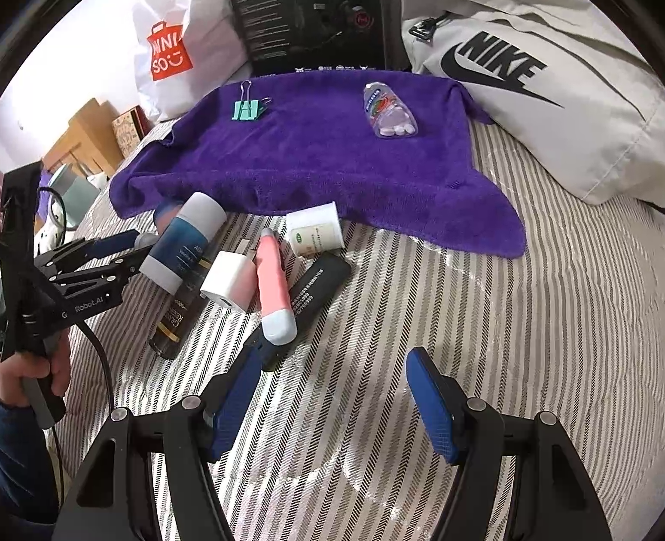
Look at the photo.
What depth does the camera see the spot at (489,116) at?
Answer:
Depth: 21.1 cm.
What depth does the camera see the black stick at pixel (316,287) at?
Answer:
Depth: 14.7 cm.
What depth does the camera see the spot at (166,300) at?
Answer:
Depth: 17.2 cm.
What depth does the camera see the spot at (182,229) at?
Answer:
Depth: 16.2 cm.
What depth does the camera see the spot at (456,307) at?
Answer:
Depth: 13.8 cm.
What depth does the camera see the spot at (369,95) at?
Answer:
Depth: 21.7 cm.
